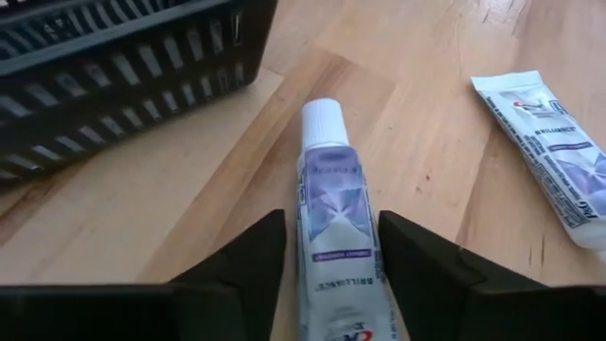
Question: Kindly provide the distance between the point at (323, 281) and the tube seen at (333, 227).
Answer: roughly 1.6 centimeters

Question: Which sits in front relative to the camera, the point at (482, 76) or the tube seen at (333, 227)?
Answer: That would be the tube seen at (333, 227).

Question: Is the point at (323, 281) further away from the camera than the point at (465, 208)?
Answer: No

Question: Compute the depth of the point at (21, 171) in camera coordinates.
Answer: Depth: 10.1 centimeters.

